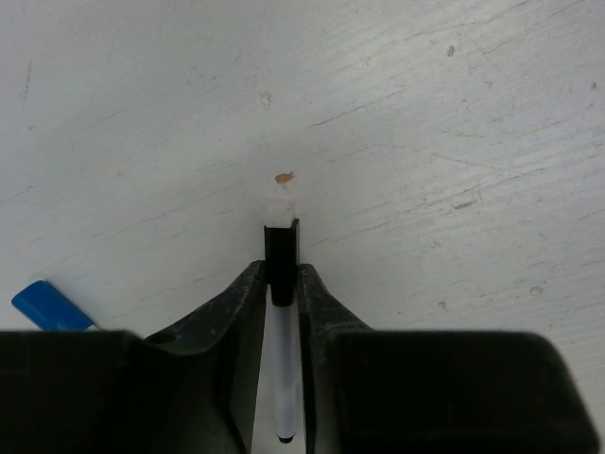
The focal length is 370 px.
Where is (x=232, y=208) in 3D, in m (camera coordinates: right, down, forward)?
(-0.025, -0.009, 0.147)

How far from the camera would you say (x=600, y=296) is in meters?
0.137

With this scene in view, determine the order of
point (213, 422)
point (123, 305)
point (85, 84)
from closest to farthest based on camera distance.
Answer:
point (213, 422), point (85, 84), point (123, 305)

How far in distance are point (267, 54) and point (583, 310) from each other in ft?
0.497

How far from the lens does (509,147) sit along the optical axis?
12.8 cm

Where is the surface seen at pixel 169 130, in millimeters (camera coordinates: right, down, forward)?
(-48, -38, 142)

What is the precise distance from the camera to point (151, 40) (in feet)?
0.438

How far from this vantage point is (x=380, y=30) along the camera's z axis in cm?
12.3

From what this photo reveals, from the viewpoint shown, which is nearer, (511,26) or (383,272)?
(511,26)

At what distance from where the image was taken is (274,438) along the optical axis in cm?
17.8

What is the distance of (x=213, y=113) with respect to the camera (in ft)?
0.453

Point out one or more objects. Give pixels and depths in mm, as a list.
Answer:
- blue cap (52, 308): 163 mm
- thin white pen (281, 369): 157 mm

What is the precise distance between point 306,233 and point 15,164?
0.415ft

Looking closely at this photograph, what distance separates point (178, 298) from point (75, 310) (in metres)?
0.050

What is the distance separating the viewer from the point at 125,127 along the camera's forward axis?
0.473ft

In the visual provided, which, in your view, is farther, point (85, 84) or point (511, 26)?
point (85, 84)

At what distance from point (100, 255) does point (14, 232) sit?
0.138ft

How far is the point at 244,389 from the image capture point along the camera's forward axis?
9.1cm
